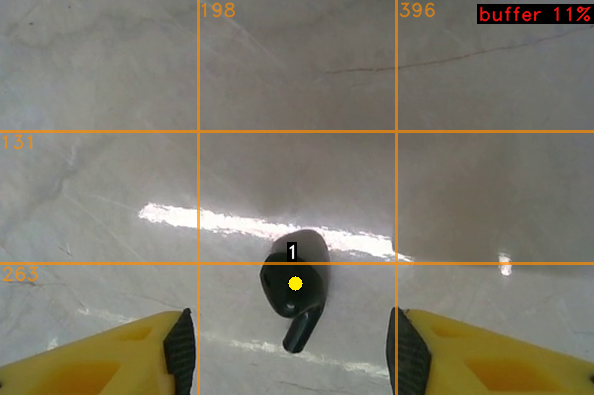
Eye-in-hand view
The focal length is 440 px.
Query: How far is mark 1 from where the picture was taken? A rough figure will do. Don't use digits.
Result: eleven centimetres
